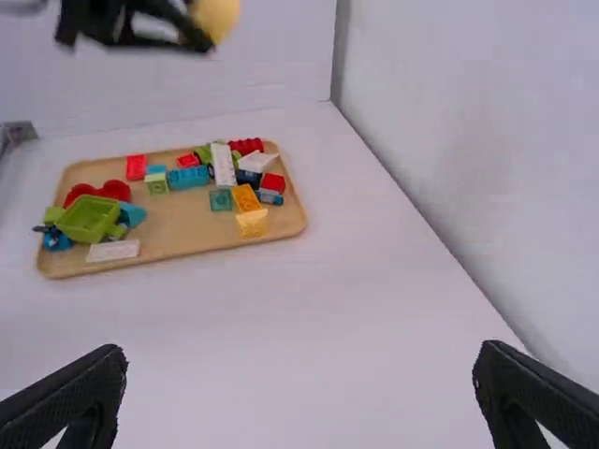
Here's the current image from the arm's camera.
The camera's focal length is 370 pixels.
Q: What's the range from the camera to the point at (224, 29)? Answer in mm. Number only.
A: 292
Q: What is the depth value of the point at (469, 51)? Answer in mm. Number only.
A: 465
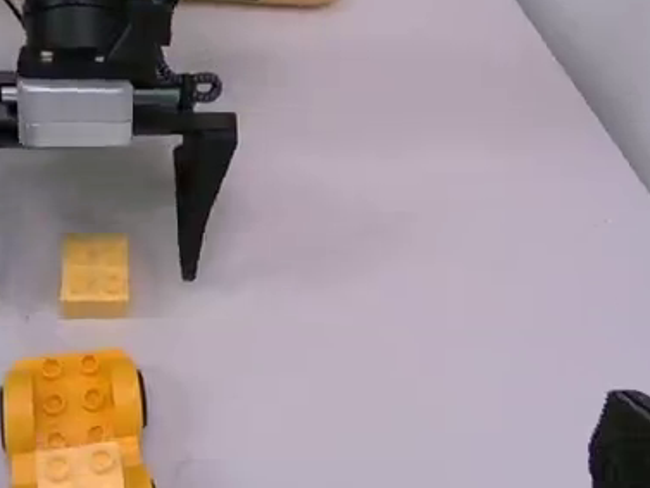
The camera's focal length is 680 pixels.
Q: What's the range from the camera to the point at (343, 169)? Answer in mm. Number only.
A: 439
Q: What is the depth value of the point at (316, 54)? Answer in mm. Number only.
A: 495
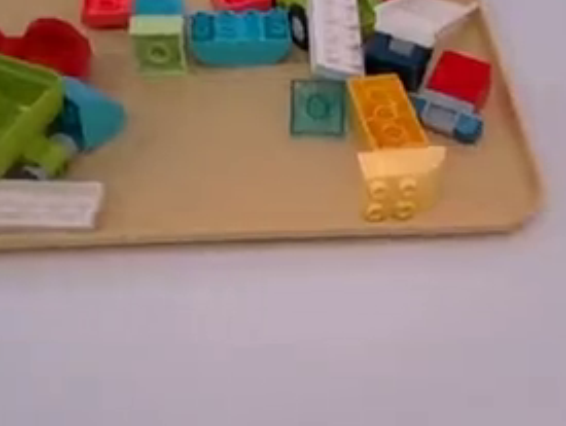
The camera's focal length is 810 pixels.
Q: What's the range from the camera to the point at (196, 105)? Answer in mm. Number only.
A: 512
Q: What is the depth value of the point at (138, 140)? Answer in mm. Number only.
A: 489
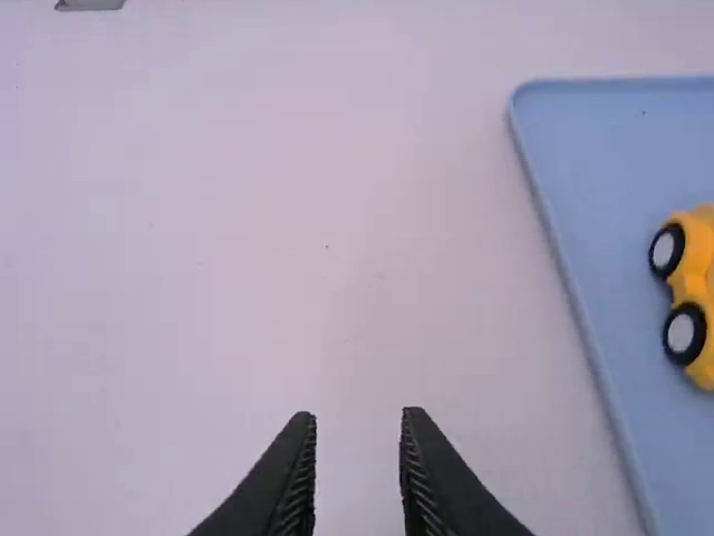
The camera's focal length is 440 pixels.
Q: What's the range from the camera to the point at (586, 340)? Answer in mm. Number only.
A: 216
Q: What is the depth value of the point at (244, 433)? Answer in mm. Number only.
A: 195
